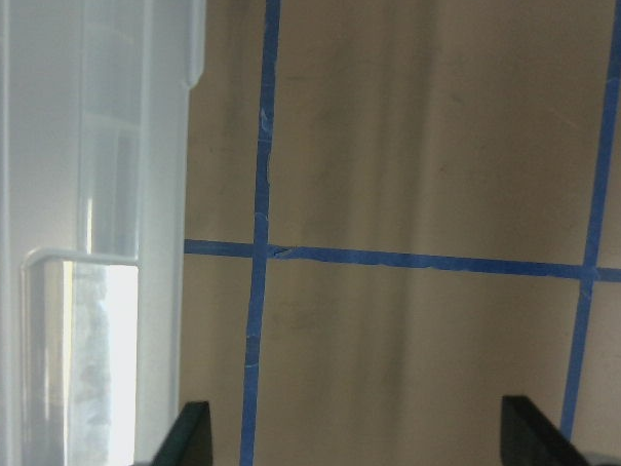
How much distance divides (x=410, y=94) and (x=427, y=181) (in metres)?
0.06

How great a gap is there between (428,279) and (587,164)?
137 mm

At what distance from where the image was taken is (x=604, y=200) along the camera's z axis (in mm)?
336

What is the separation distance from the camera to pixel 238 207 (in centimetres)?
33.6

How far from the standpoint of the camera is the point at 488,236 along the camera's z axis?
33.9cm

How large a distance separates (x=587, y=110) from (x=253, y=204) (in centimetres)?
24.2

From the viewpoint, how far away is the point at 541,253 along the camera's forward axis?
34.0cm

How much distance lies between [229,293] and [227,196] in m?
0.07

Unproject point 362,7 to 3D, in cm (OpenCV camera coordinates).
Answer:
(3.5, -15.1, 32.1)

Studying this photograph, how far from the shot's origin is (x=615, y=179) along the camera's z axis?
334mm

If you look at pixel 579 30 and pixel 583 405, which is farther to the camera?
pixel 583 405

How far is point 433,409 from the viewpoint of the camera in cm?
35.3

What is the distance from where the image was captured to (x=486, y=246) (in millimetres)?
340

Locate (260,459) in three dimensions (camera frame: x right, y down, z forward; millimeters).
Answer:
(-38, 170, 356)

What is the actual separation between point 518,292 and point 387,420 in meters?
0.14

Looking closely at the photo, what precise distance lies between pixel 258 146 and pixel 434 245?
14.3 centimetres

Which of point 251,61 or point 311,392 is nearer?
point 251,61

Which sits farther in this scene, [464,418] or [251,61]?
[464,418]

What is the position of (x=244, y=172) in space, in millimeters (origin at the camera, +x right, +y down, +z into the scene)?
(-46, -42, 333)

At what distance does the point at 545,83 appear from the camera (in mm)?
327

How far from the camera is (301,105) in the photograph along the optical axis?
328mm
